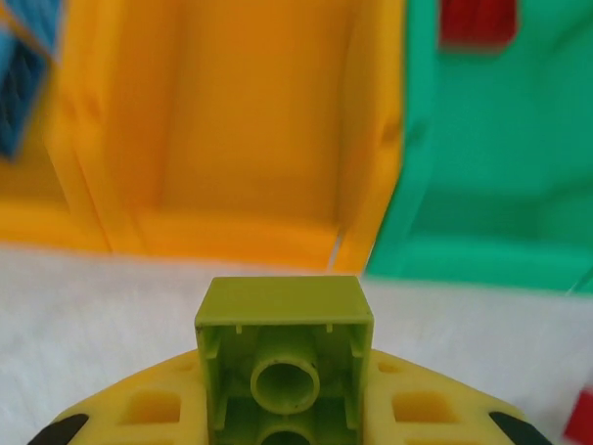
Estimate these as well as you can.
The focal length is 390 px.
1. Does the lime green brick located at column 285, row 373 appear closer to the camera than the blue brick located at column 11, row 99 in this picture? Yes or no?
Yes.
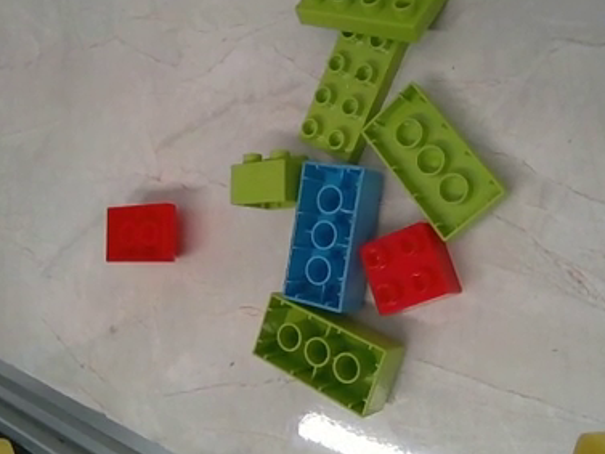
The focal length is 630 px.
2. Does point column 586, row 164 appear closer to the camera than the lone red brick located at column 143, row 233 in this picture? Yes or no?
Yes.
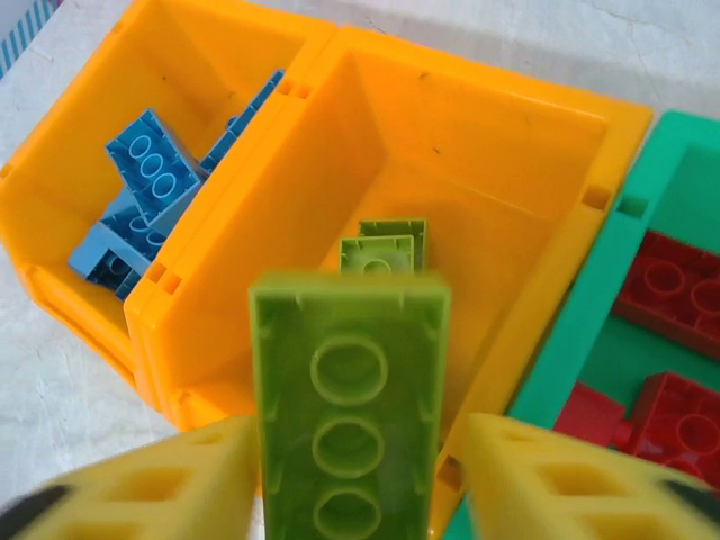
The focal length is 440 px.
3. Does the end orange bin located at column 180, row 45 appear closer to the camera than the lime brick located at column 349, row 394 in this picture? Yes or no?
No.
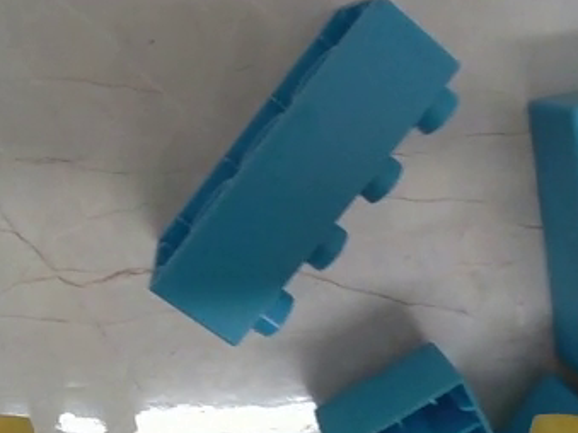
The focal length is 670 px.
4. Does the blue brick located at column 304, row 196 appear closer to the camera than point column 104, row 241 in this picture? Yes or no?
Yes.
